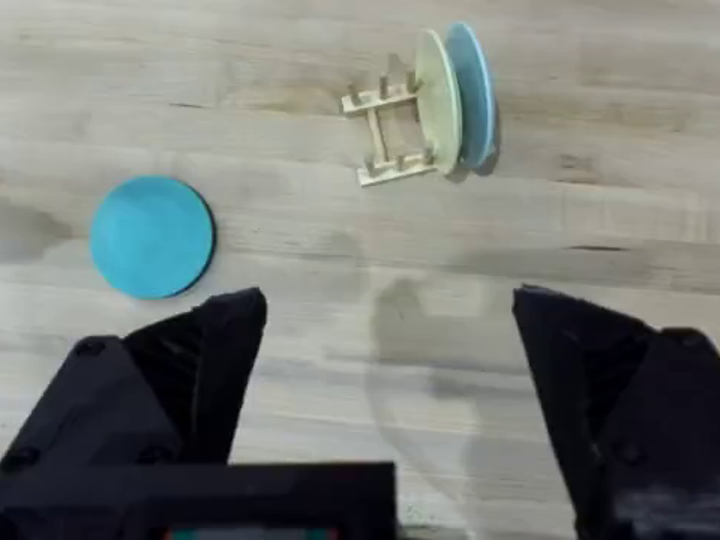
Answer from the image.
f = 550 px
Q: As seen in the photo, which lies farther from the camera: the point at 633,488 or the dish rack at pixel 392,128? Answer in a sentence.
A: Between the dish rack at pixel 392,128 and the point at 633,488, the one that lies farther from the camera is the dish rack at pixel 392,128.
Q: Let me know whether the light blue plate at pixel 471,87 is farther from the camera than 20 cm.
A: Yes
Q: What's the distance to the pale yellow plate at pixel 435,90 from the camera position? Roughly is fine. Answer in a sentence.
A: The pale yellow plate at pixel 435,90 is at a depth of 44 cm.
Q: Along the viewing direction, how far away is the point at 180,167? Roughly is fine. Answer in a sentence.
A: In this image, the depth of the point at 180,167 is roughly 53 cm.
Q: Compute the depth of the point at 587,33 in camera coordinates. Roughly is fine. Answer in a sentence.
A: Measured from the camera, the point at 587,33 is 50 cm away.
